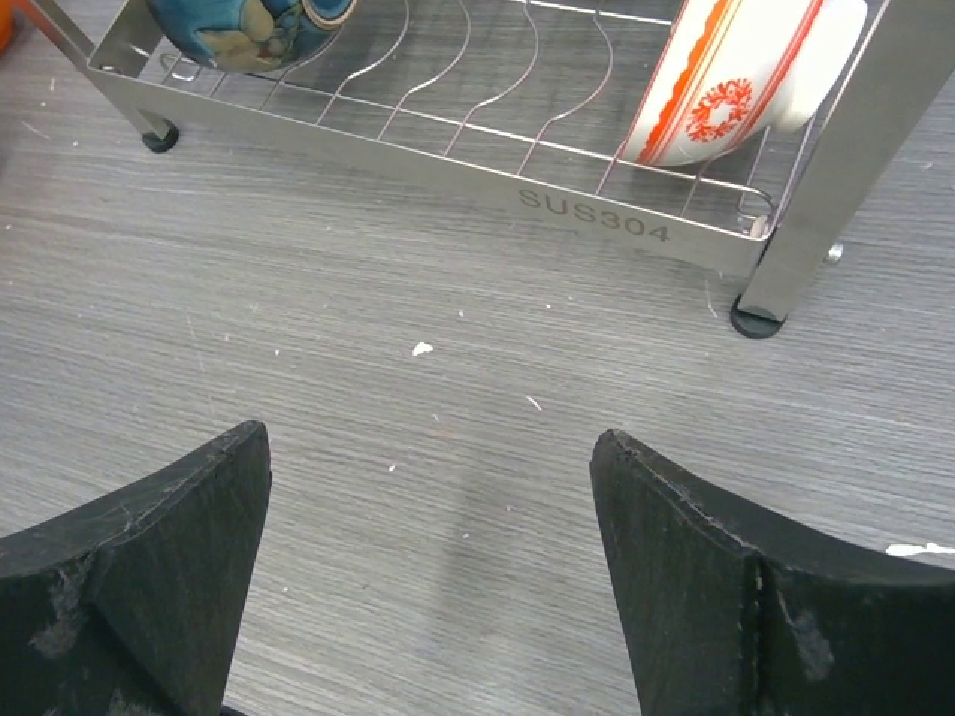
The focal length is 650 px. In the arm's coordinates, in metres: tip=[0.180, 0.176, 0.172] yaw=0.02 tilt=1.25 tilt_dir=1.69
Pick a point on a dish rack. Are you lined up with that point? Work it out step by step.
Dish rack: pixel (470, 96)
Going straight down, the gripper lands at: (526, 525)
Gap right in the picture ≈ -0.021 m
Gap up in the picture ≈ 0.244 m
Picture right, in the arm's axes = (cos(yaw), sin(yaw)) = (cos(0.02), sin(0.02)) = (1.000, 0.020)
Picture up, in the arm's axes = (-sin(yaw), cos(yaw)) = (-0.020, 1.000)
Move = gap right × picture right + gap up × picture up = -0.021 × (1.000, 0.020) + 0.244 × (-0.020, 1.000) = (-0.026, 0.244) m
New position = tip + move = (0.180, 0.176) + (-0.026, 0.244) = (0.154, 0.420) m
Length of the move = √((-0.026)² + 0.244²) = 0.245 m
Lined up (within 0.02 m)? 0.245 ≥ 0.02, so no
